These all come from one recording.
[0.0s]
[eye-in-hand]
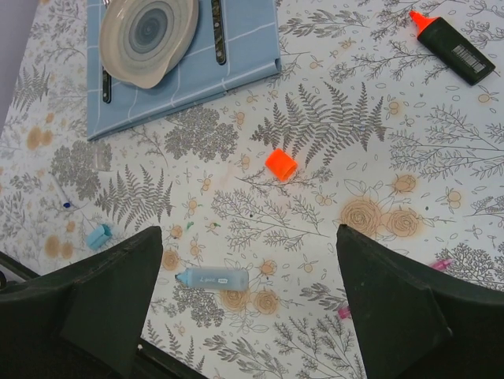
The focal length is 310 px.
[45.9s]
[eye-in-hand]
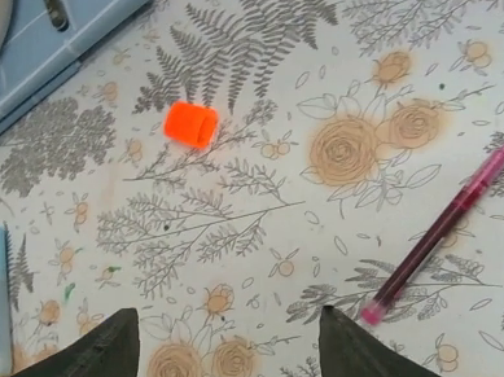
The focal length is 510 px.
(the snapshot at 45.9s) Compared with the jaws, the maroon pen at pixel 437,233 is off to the right.
